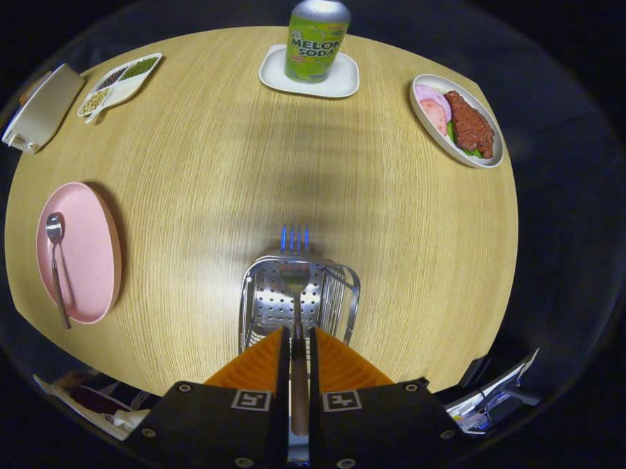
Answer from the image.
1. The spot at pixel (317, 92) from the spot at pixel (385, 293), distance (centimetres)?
Approximately 29.9 centimetres.
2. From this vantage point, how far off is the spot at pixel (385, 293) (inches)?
Depth: 9.8 inches.
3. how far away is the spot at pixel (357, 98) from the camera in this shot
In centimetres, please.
25.6 centimetres from the camera.
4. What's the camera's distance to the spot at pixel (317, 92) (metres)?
Depth: 0.242 metres.
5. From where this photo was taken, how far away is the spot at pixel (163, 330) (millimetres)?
Close to 208 millimetres.
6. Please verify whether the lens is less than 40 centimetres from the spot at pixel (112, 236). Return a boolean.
true
